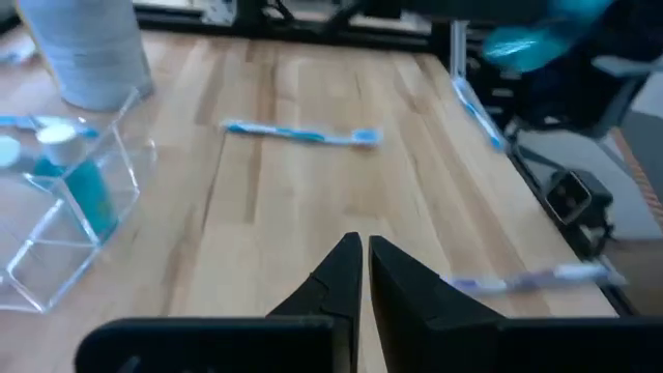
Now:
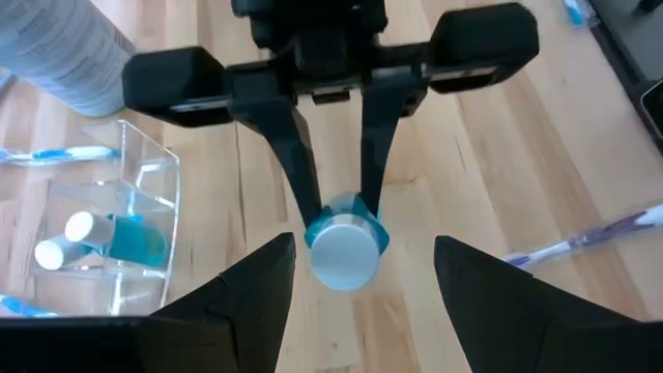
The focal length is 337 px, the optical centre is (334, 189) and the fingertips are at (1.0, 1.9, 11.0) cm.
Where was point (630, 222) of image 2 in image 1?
[550, 275]
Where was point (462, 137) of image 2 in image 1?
[419, 196]
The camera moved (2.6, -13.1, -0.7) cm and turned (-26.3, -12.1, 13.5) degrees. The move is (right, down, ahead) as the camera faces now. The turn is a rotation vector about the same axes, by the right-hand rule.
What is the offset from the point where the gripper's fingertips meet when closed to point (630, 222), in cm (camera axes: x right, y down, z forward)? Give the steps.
Same point in image 1: (550, 275)
Lens distortion: small
Corrected for the turn = (550, 275) rotated by (26.3, 12.1, -13.5) degrees = (674, 45)
Shift in y = 45 - 222 = -177 px
Pixels from centre = 45 - 189 = -144 px
Depth = (focal length × move down - pixels from centre × move ahead) / shift = (337 × (-13.1) - (-144) × (-0.7)) / (-177) = (-4414.7 - 100.8) / (-177) = -4515.5 / (-177) = 25.5 cm
Right of the camera ≈ 22.8 cm
Down from the camera ≈ 2.5 cm
From the fingertips = (right, down, depth) - fingertips = (22.8, 2.5, 25.5) - (1.0, 1.9, 11.0) = (21.8, 0.6, 14.5) cm
Between the fingers? no
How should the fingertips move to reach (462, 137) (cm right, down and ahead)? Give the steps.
Same point in image 1: (419, 196)
Lens distortion: small
Corrected for the turn = (419, 196) rotated by (26.3, 12.1, -13.5) degrees = (496, -11)
Shift in y = -11 - 137 = -148 px
Pixels from centre = -11 - 189 = -200 px
Depth = (focal length × move down - pixels from centre × move ahead) / shift = (337 × (-13.1) - (-200) × (-0.7)) / (-148) = (-4414.7 - 140) / (-148) = -4554.7 / (-148) = 30.8 cm
Right of the camera = (x - centre x) × depth / focal length = (462 - 334) × 30.8 / 337 = 11.7 cm
Down from the camera = (y - centre y) × depth / focal length = (137 - 189) × 30.8 / 337 = -4.8 cm
From the fingertips = (right, down, depth) - fingertips = (11.7, -4.8, 30.8) - (1.0, 1.9, 11.0) = (10.7, -6.7, 19.8) cm
Between the fingers? no
